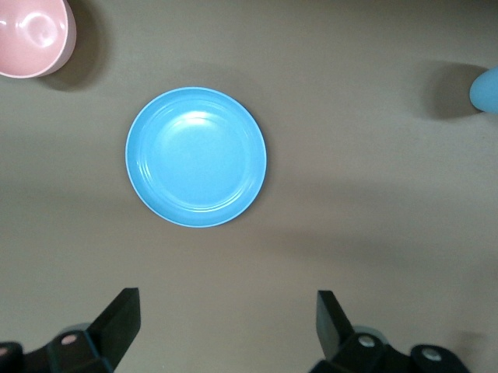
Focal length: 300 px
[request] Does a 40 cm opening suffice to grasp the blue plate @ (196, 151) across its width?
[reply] yes
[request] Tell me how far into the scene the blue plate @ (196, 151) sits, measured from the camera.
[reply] 44.0 cm
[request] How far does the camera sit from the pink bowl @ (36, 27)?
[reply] 40.1 cm
